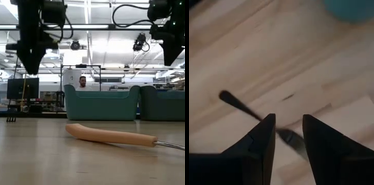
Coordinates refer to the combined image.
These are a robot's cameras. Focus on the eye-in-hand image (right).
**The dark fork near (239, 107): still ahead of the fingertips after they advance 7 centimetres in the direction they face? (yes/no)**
Yes.

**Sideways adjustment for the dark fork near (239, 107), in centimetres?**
From here, 7.0 centimetres left.

